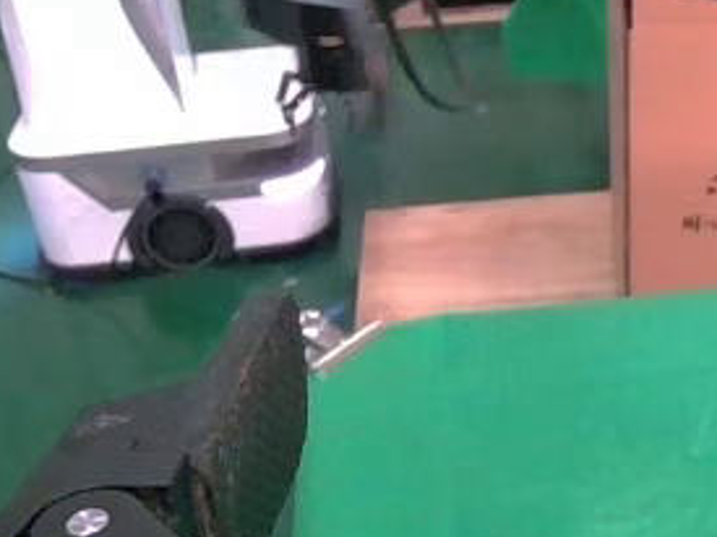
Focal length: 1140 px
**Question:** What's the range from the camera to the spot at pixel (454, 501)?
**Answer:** 78.6 cm

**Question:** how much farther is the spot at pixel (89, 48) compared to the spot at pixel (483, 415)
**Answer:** 106.8 cm

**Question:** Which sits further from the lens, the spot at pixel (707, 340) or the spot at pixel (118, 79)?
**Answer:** the spot at pixel (118, 79)

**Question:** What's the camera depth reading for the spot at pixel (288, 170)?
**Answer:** 206.3 cm

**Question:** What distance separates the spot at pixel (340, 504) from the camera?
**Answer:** 80.2 cm

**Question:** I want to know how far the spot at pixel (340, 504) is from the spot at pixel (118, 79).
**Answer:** 129.3 cm

